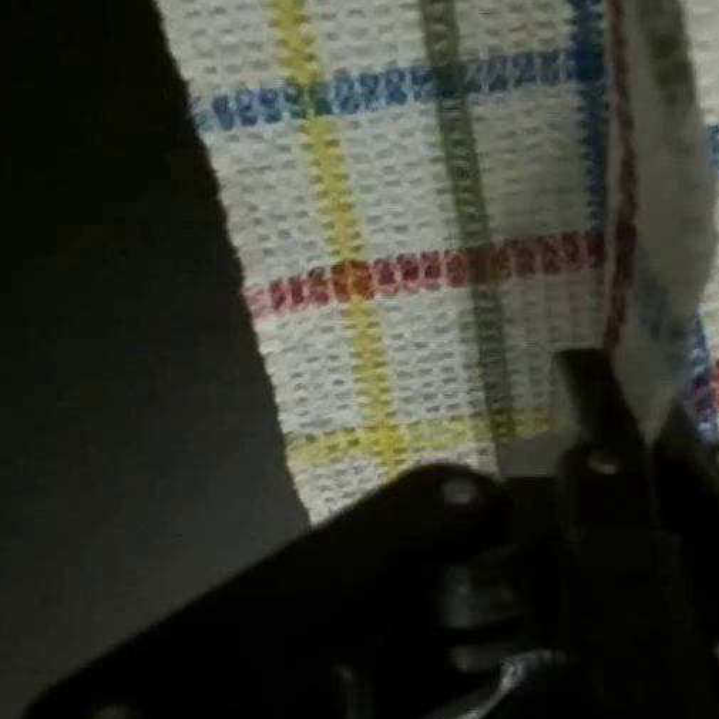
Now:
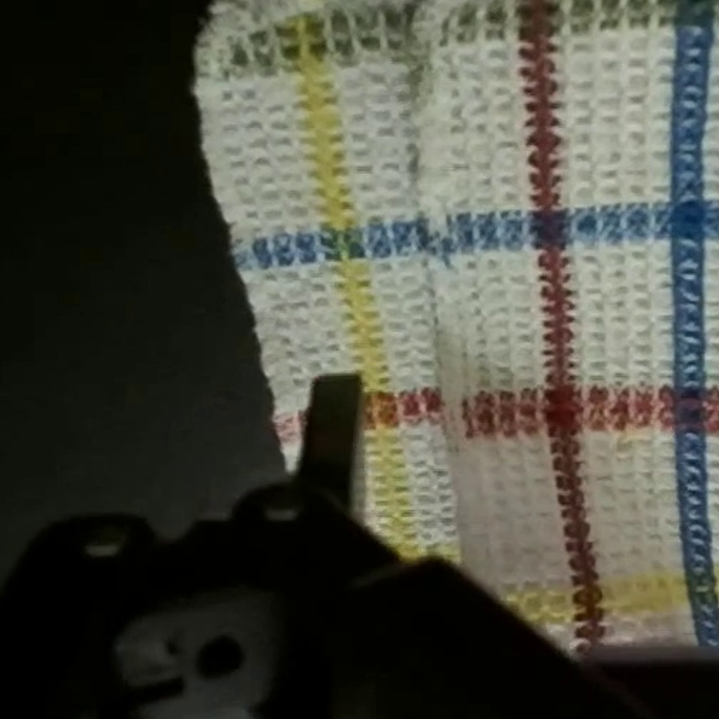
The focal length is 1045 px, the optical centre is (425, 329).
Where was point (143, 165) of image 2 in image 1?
[93, 20]
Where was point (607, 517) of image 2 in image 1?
hidden
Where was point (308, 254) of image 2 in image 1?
[272, 112]
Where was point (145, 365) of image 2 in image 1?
[106, 241]
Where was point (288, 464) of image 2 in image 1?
[260, 344]
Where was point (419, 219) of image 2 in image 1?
[388, 70]
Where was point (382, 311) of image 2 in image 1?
[352, 172]
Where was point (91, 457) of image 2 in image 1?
[54, 345]
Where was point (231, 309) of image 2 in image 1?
[193, 177]
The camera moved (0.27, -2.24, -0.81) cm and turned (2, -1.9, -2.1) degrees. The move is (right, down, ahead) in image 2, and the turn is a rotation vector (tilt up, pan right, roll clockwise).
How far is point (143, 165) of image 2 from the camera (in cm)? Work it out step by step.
Match in image 1: (93, 20)
Lens distortion: small
With the camera's turn undone = (93, 20) rotated by (-2, 1.9, 2.1) degrees = (144, 51)
Shift in y = 51 − 165 = -114 px
Pixels from centre = 51 − 329 = -278 px
Depth = (focal length × move down − pixels from centre × move ahead) / shift = (1045 × (-2.24) − (-278) × (-0.81)) / (-114) = (-2340.8 − 225.18) / (-114) = -2565.98 / (-114) = 22.5 cm
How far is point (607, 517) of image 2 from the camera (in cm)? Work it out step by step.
Match in image 1: hidden, so can't triangulate
Depth ≈ 25.2 cm
